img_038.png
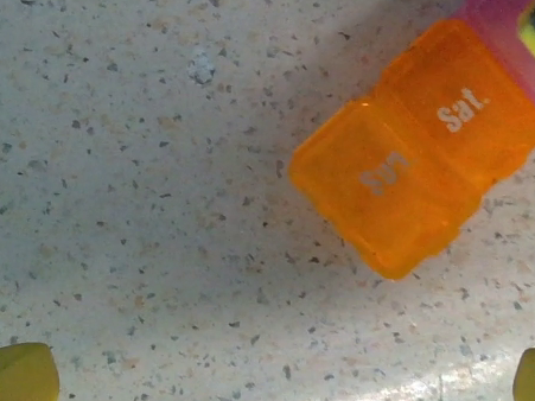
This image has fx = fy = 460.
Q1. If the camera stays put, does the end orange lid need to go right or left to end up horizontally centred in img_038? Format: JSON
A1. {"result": "left"}

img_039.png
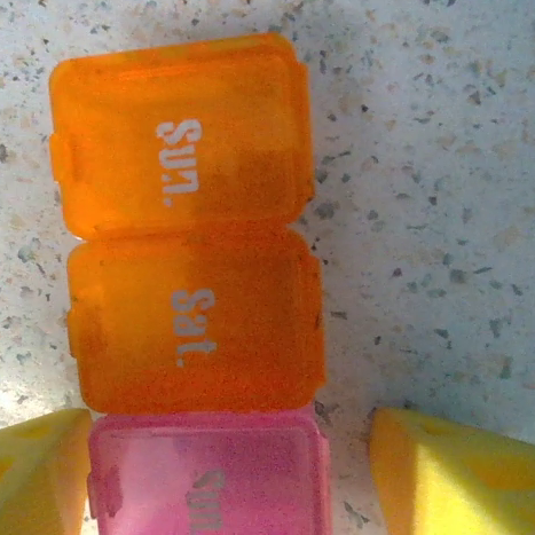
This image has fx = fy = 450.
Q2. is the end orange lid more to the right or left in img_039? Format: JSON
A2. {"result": "left"}

